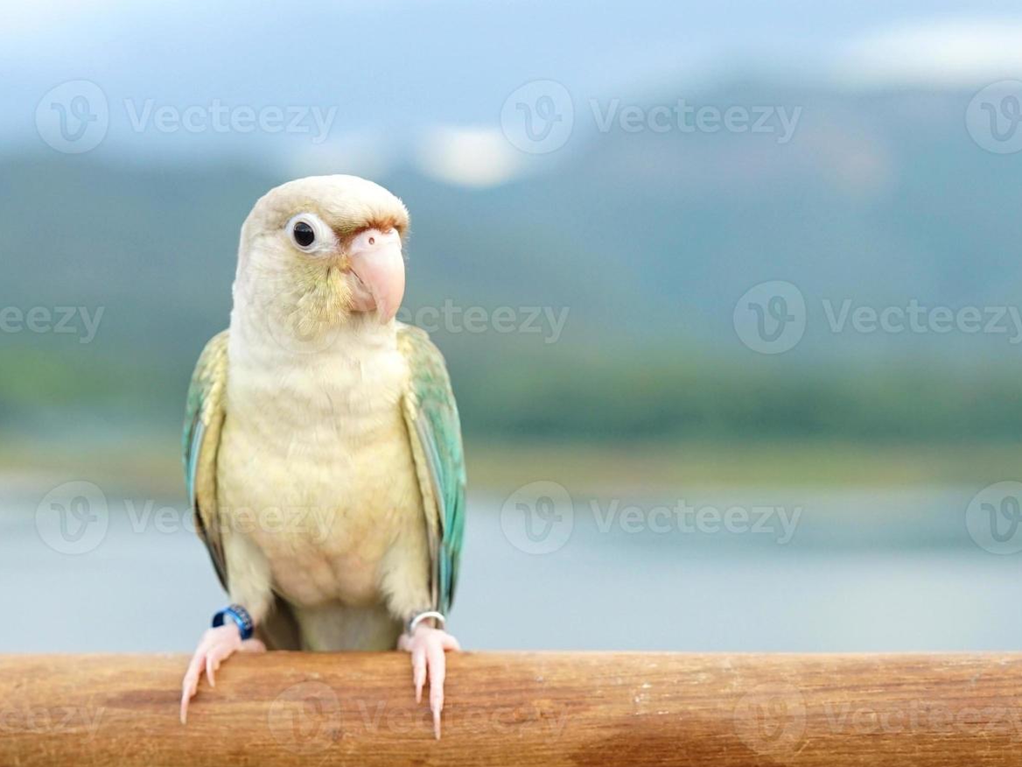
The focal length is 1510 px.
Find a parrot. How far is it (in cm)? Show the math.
Location: (326, 442)
Edges: (315, 179), (334, 650)
Apparent size = sqrt((334 - 315)^2 + (650 - 179)^2) = 471 px
Real size ≈ 14.5 cm
Distance from the camera = focal length * real size / apparent size = 1510 * 14.5 / 471 = 46.5 cm
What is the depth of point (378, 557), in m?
0.479
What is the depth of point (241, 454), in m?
0.463
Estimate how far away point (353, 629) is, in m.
0.504
